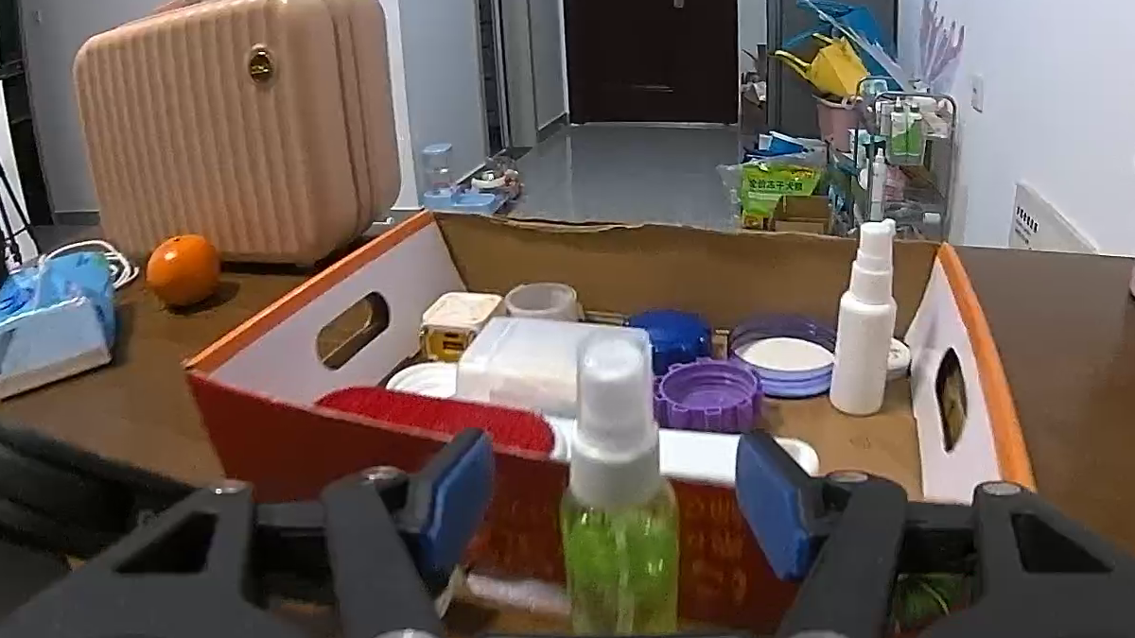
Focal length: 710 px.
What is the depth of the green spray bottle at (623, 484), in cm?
17.8
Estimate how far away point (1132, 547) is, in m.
0.23
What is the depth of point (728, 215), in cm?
301.0
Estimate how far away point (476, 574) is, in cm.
25.0
